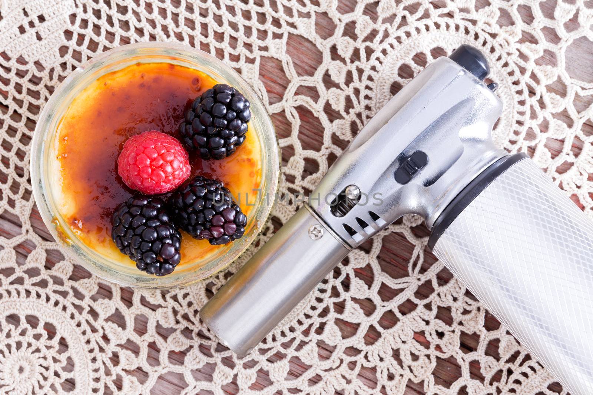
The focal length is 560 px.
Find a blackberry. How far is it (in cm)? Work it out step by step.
Location: (147, 234)
Edge pixels: (126, 201), (170, 272)
Span in the image = sqrt((170 - 126)^2 + (272 - 201)^2) = 84 px
Physical span: about 2.5 cm
Distance from the camera = focal length * physical span / span in the image = 560 * 2.5 / 84 = 16.7 cm
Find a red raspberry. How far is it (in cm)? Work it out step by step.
Location: (153, 163)
Edge pixels: (117, 160), (189, 165)
Span in the image = sqrt((189 - 117)^2 + (165 - 160)^2) = 72 px
Physical span: about 2.1 cm
Distance from the camera = focal length * physical span / span in the image = 560 * 2.1 / 72 = 16.3 cm
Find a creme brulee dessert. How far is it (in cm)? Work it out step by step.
Location: (165, 116)
Edge pixels: (56, 180), (259, 146)
Span in the image = sqrt((259 - 56)^2 + (180 - 146)^2) = 206 px
Physical span: about 6.7 cm
Distance from the camera = focal length * physical span / span in the image = 560 * 6.7 / 206 = 18.2 cm
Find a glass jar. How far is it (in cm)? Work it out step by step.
Location: (50, 149)
Edge pixels: (34, 137), (274, 192)
Span in the image = sqrt((274 - 34)^2 + (192 - 137)^2) = 246 px
Physical span: about 8.3 cm
Distance from the camera = focal length * physical span / span in the image = 560 * 8.3 / 246 = 18.9 cm
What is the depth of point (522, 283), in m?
0.170
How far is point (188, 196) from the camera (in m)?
0.168
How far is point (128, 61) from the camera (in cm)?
18.9
